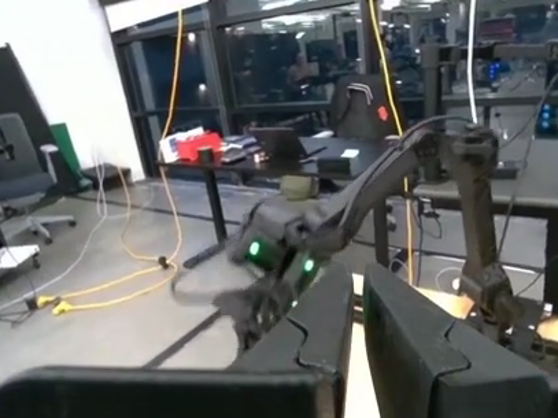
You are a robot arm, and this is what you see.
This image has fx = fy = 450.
point [231, 47] camera range ... 4.37m
point [376, 174] camera range ... 0.62m
sensor-to-point [2, 43] distance ... 4.50m
camera depth of point [316, 2] ... 3.73m
